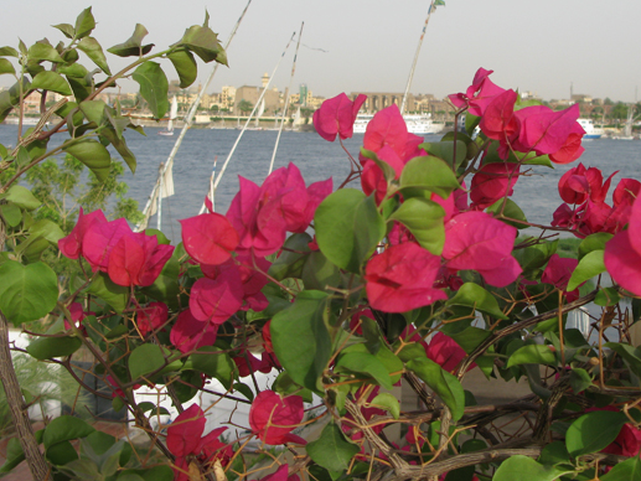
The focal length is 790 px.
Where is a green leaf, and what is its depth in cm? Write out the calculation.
Location: (303, 337)
Opposite edges: (303, 386), (304, 290)
Size in the image = √((304 − 303)² + (386 − 290)²) = 96 px
Real size ≈ 4.6 cm
Distance from the camera = focal length × real size ÷ size in the image = 790 × 4.6 ÷ 96 = 37.9 cm
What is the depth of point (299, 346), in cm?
38.0
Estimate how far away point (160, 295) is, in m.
0.396
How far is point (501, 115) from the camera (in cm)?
39.2
